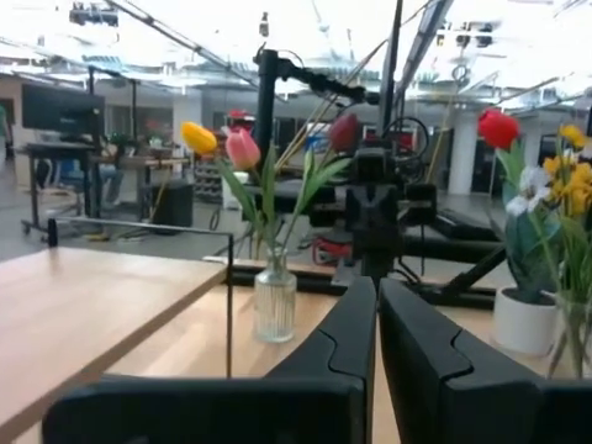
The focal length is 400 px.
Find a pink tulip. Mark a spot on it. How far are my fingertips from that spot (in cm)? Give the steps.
Where the fingertips would meet: pixel (378, 295), depth ≈ 11.0 cm
Pink tulip: pixel (243, 152), depth ≈ 55.1 cm
Ahead = object depth − fingertip depth = 55.1 − 11.0 = 44.1 cm
Right of the fingertips ≈ -14.5 cm
Down from the fingertips ≈ -12.0 cm
Total distance = √(ahead² + right² + down²) = √(44.1² + (-14.5)² + (-12.0)²) = 47.9 cm
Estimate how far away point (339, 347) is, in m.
0.067
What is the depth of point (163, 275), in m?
0.373
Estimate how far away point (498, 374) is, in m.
0.058
